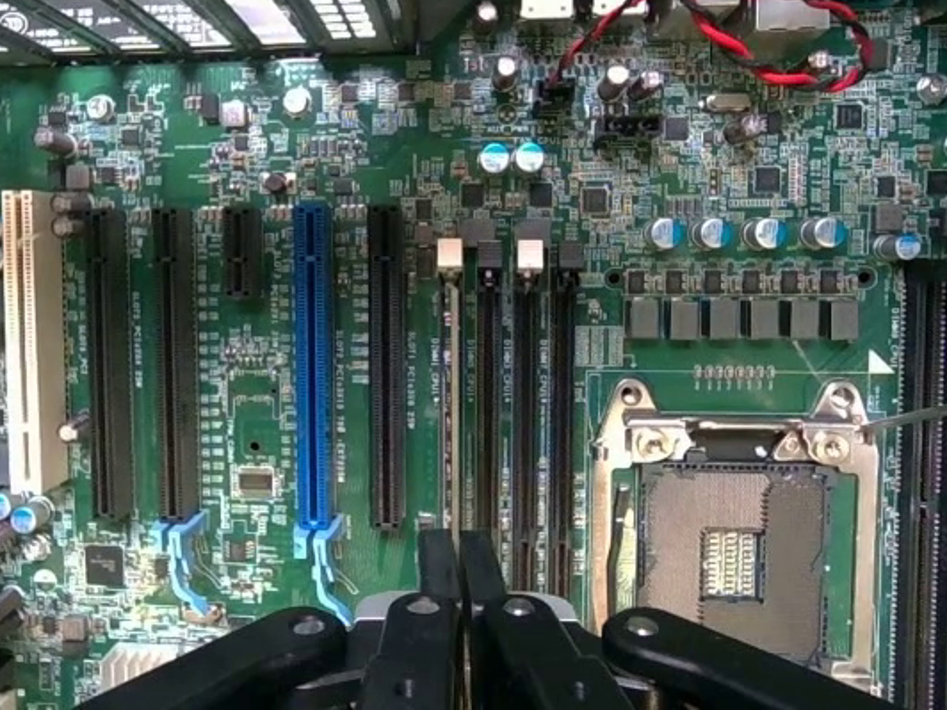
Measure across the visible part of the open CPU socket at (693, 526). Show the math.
Actual span ≈ 7.6 cm
Endpoints: (591, 522), (874, 534)
Span in the image = √((874 − 591)² + (534 − 522)²) = 283 px
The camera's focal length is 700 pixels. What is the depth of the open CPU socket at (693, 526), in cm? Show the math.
Depth = focal length × actual span ÷ span in the image = 700 × 7.6 ÷ 283 = 18.8 cm
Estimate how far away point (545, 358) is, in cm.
19.4
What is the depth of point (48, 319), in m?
0.199
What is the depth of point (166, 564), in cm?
20.8
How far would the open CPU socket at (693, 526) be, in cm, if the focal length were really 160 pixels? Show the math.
Depth = focal length × actual span ÷ span in the image = 160 × 7.6 ÷ 283 = 4.3 cm
